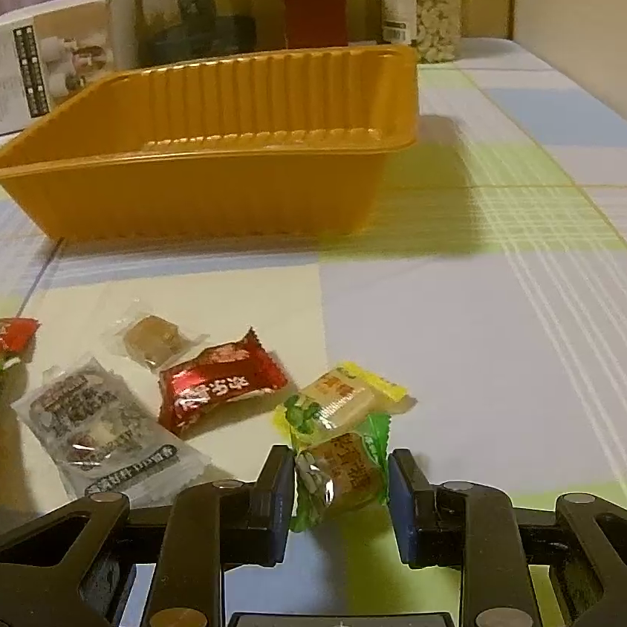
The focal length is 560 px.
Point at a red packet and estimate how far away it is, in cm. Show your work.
Location: (228, 372)
Opposite edges: (161, 405), (270, 357)
Size in the image = sqrt((270 - 161)**2 + (405 - 357)**2) = 119 px
True size ~ 4.8 cm
Distance = focal length * true size / size in the image = 560 * 4.8 / 119 = 22.6 cm
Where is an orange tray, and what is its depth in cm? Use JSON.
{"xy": [236, 117], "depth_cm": 43.8}
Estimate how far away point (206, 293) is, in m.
0.281
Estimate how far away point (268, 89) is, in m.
0.424
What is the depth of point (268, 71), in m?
0.417
